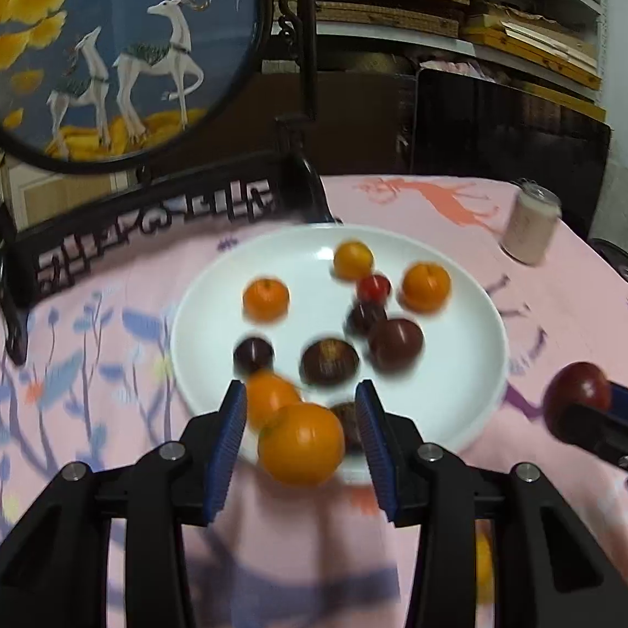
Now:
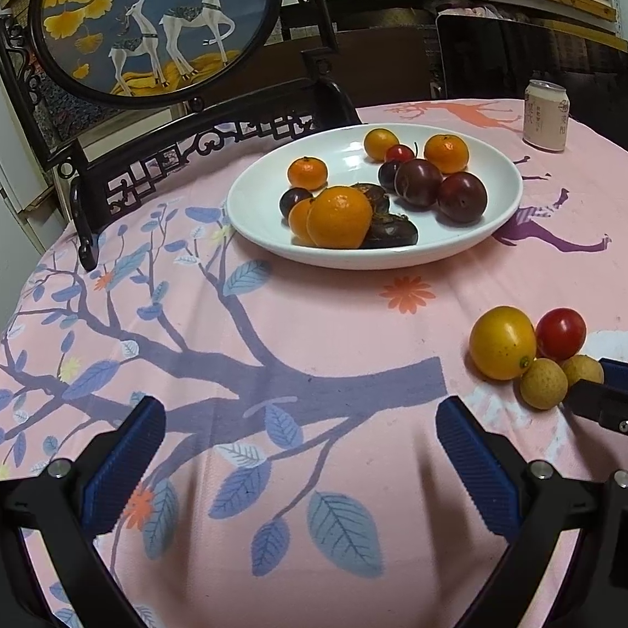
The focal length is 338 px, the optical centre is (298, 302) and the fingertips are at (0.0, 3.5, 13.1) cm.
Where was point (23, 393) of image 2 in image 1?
out of view
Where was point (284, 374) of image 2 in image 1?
[243, 572]
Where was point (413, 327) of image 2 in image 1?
[373, 528]
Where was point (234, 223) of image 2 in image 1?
[179, 379]
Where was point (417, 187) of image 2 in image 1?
[393, 352]
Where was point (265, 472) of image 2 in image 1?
out of view
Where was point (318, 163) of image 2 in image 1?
[279, 288]
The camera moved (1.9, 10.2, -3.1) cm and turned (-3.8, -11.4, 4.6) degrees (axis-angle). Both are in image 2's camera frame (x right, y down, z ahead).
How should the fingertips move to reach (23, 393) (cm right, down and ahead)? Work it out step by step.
In image 1: out of view, so can't triangulate
Estimated depth: about 21.3 cm
Right of the camera: about -24.1 cm
Down from the camera: about 8.0 cm
Offset = (right, down, depth) - fingertips = (-24.1, 8.0, 21.3) - (0.0, 3.5, 13.1) = (-24.1, 4.5, 8.2) cm
Between the fingers? no
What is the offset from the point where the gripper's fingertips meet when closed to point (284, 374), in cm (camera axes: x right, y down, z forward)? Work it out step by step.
In image 1: (243, 572)
Lens distortion: too large to triangulate
Estimated depth: about 18.2 cm
Right of the camera = (x - centre x) * depth / focal length = (284 - 298) * 18.2 / 338 = -0.8 cm
Down from the camera = (y - centre y) * depth / focal length = (374 - 302) * 18.2 / 338 = 3.9 cm
Offset = (right, down, depth) - fingertips = (-0.8, 3.9, 18.2) - (0.0, 3.5, 13.1) = (-0.8, 0.4, 5.1) cm
Between the fingers? no
